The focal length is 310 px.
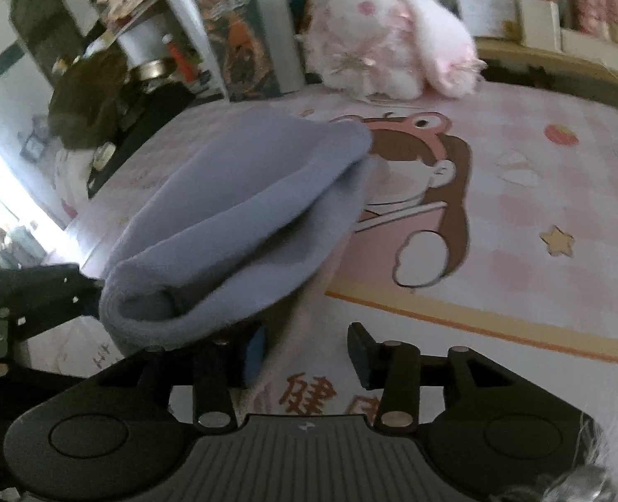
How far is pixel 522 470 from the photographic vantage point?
34 millimetres

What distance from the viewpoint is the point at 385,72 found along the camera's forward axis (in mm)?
298

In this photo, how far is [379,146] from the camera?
0.277 metres

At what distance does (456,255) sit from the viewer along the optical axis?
7.03 inches

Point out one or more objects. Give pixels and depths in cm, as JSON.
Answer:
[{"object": "folded fleece", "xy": [240, 228], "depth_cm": 15.2}]

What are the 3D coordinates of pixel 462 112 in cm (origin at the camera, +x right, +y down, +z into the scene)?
(15.9, -14.4, 27.0)

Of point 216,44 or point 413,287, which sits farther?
point 216,44

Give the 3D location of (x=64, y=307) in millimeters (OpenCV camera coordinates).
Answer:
(-128, 29, 123)

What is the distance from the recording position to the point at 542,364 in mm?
117

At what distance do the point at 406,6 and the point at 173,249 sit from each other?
1.032 feet

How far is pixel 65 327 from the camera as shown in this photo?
286mm

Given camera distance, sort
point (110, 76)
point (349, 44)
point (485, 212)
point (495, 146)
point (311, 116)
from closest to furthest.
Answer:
point (485, 212) < point (495, 146) < point (349, 44) < point (311, 116) < point (110, 76)

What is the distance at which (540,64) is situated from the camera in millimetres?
250

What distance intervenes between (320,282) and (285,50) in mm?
391

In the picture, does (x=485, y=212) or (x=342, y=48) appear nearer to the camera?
(x=485, y=212)

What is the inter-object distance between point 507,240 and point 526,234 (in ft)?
0.053

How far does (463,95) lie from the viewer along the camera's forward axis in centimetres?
28.9

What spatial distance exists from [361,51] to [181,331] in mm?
338
